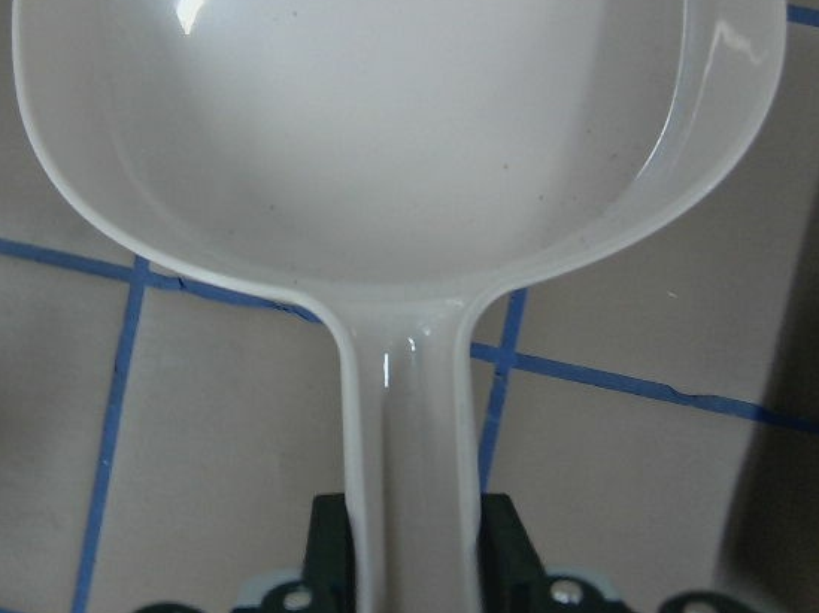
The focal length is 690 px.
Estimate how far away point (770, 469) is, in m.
0.412
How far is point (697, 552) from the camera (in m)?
0.417
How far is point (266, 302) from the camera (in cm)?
43.2
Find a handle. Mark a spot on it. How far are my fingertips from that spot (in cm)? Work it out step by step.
Where the fingertips would meet: pixel (410, 537), depth ≈ 16.0 cm
Handle: pixel (410, 470), depth ≈ 15.2 cm
Ahead = object depth - fingertip depth = 15.2 - 16.0 = -0.8 cm
Right of the fingertips ≈ 0.0 cm
Down from the fingertips ≈ -1.7 cm
Distance = sqrt(ahead^2 + right^2 + down^2) = sqrt((-0.8)^2 + 0.0^2 + (-1.7)^2) = 1.9 cm
